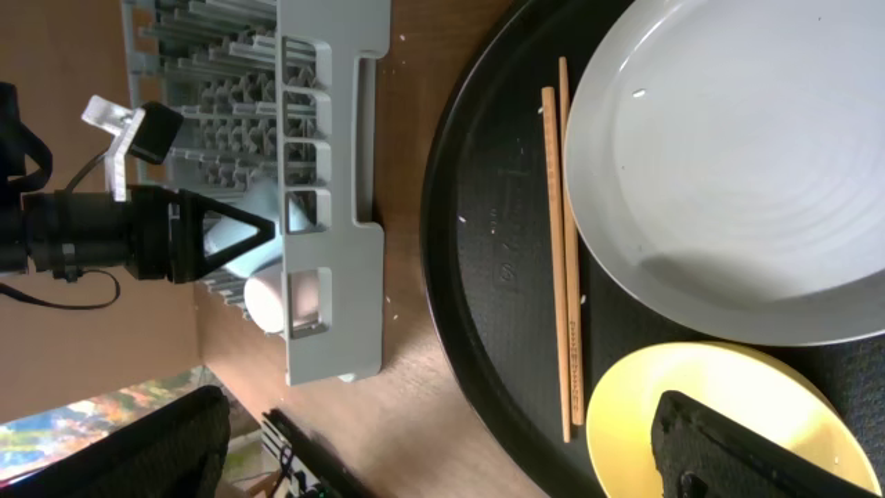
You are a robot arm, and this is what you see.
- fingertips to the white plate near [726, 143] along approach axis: 15.7 centimetres
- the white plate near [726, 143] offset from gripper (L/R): 14.5 centimetres to the right
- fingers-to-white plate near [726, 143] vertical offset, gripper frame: 2.6 centimetres up
